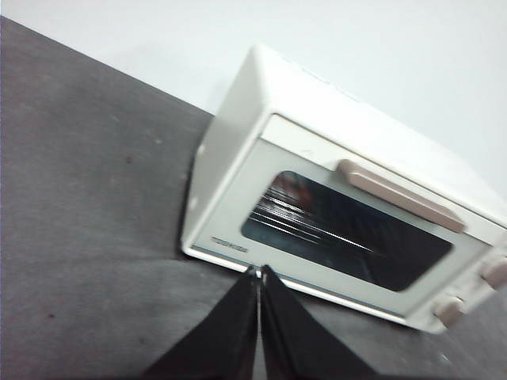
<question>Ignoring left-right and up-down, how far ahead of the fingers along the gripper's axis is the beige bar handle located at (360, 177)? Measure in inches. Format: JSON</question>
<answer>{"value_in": 6.7}</answer>
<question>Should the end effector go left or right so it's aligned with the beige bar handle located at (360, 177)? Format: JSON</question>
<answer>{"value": "right"}</answer>
